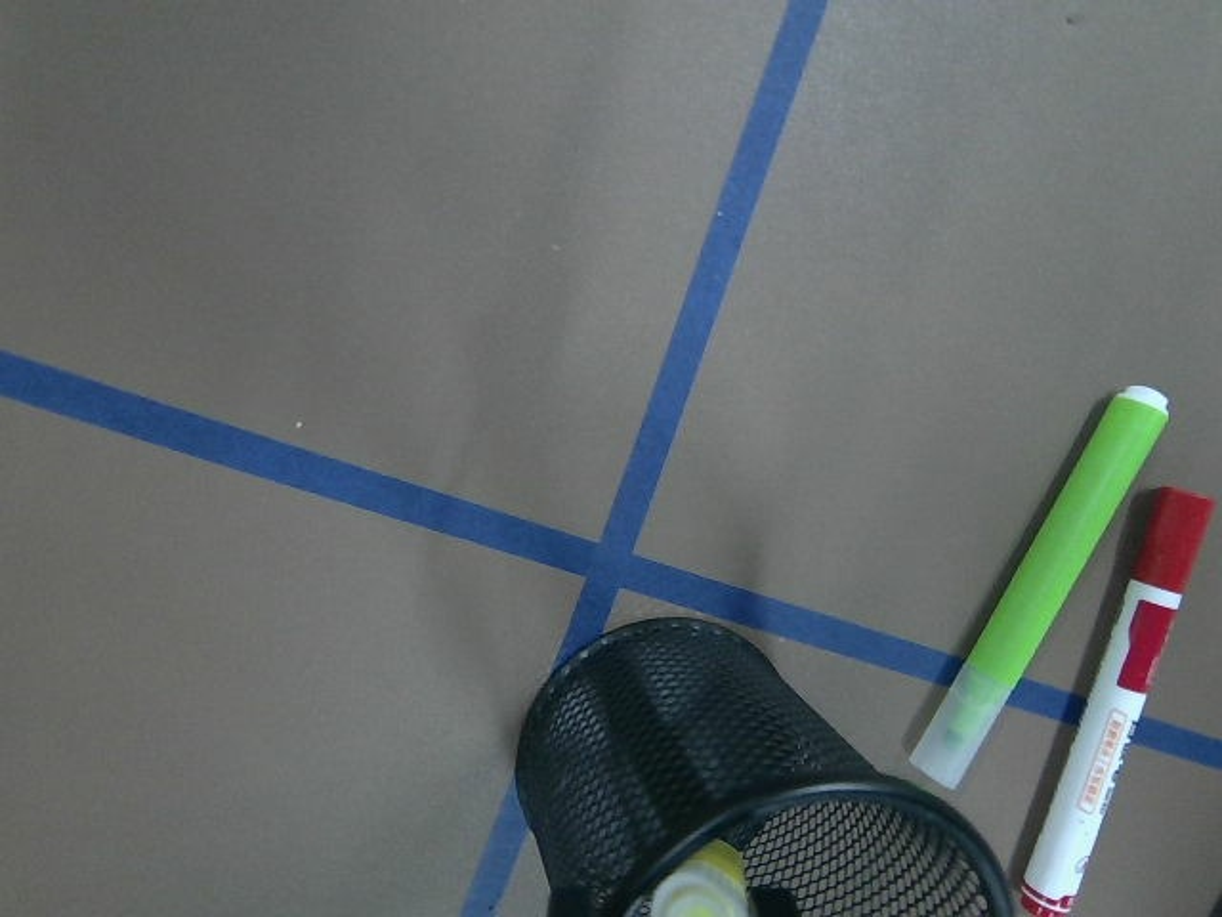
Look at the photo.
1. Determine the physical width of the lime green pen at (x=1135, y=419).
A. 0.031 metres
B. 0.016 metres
B
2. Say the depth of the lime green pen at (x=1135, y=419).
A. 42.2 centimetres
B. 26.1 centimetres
B
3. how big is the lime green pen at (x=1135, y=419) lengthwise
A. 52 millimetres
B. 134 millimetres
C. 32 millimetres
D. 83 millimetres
B
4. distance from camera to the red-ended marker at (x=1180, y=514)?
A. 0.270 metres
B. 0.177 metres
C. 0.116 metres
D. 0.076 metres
A
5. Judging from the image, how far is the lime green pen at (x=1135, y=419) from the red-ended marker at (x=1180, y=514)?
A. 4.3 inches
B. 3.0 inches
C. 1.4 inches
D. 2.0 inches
C
